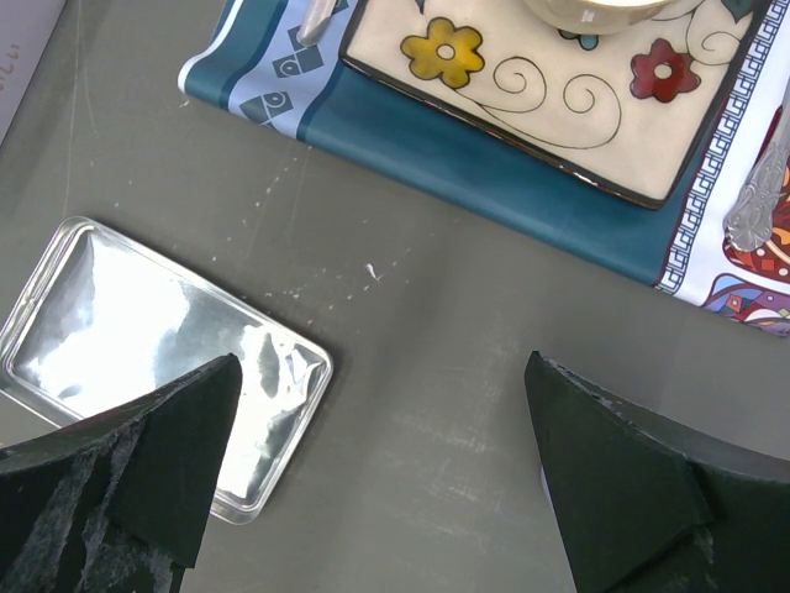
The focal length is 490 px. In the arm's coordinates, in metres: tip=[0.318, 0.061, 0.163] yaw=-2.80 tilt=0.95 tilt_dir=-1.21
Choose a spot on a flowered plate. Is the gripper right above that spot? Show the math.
Flowered plate: at (619, 108)
Where the gripper would land: (393, 352)
Error right in the image ≈ 0.134 m
Error up in the image ≈ 0.144 m
Image right, in the arm's axes = (cos(yaw), sin(yaw)) = (cos(-2.80), sin(-2.80)) = (-0.942, -0.335)
Image up, in the arm's axes = (-sin(yaw), cos(yaw)) = (0.335, -0.942)
Move = error right · image right + error up · image up = 0.134 · (-0.942, -0.335) + 0.144 · (0.335, -0.942) = (-0.078, -0.181) m
Goal = tip + move = (0.318, 0.061) + (-0.078, -0.181) = (0.240, -0.120) m
Length of the move = √((-0.078)² + (-0.181)²) = 0.197 m
Lined up (within 0.02 m)? 0.197 ≥ 0.02, so no
